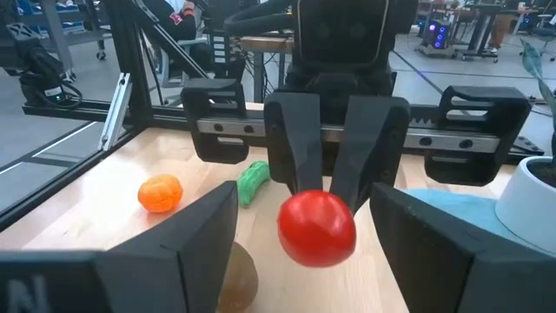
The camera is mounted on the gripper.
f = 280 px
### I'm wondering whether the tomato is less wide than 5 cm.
Yep.

